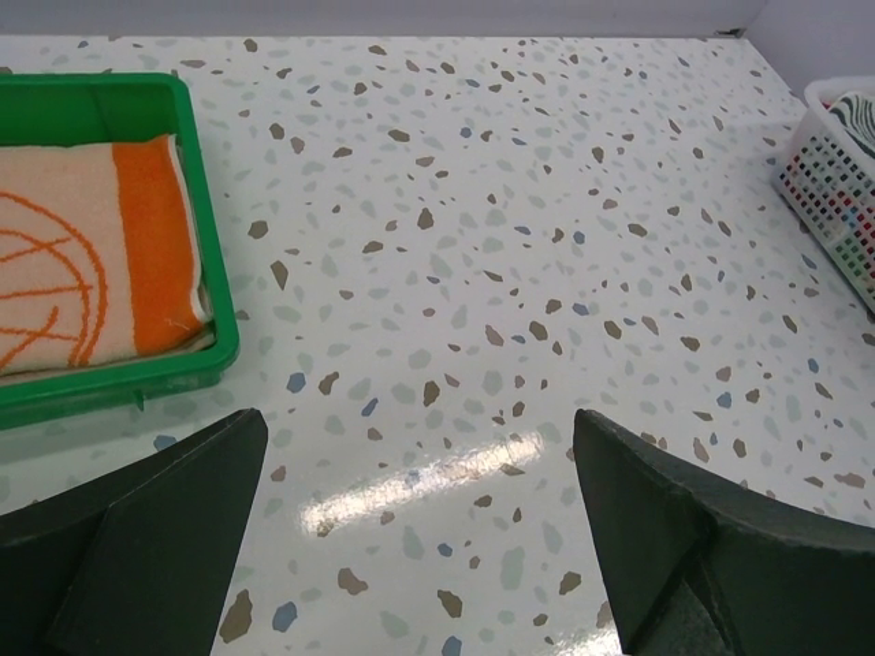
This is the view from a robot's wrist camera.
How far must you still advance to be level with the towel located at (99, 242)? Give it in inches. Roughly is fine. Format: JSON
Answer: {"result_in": 8}
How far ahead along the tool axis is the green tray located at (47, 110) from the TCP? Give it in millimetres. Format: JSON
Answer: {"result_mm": 290}
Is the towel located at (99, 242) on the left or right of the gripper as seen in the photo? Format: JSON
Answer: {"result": "left"}
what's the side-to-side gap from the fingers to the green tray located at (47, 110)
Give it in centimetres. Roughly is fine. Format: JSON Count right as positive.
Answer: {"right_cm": -27}
